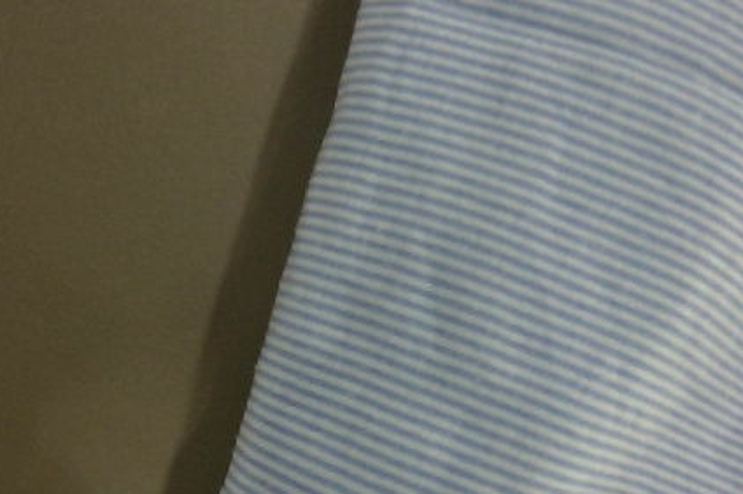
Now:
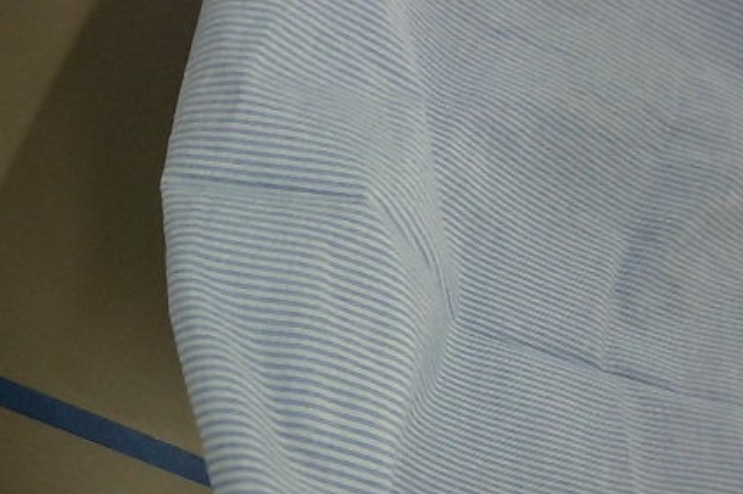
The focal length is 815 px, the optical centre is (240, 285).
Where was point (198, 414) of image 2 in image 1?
moved
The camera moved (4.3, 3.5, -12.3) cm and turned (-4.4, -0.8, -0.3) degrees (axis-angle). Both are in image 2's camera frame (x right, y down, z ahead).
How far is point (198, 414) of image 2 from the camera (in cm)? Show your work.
Same point in image 1: it moved, so can't triangulate
Depth ≈ 19.1 cm
